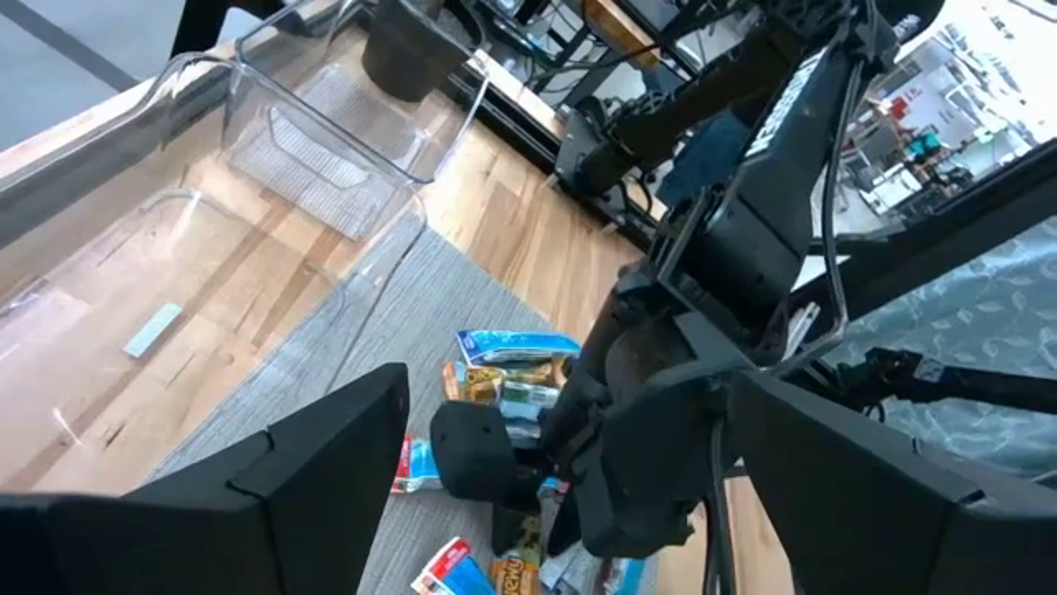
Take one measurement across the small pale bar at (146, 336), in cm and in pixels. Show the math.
Real size ≈ 4.0 cm
Edges: (129, 355), (175, 305)
Apparent size = sqrt((175 - 129)^2 + (355 - 305)^2) = 68 px
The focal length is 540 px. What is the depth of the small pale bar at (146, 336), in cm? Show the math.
Distance = focal length * real size / apparent size = 540 * 4.0 / 68 = 31.8 cm
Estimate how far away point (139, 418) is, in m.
0.29
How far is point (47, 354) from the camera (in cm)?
28.1
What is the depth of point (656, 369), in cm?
23.3
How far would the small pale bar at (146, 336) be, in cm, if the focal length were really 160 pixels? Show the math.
Distance = focal length * real size / apparent size = 160 * 4.0 / 68 = 9.4 cm
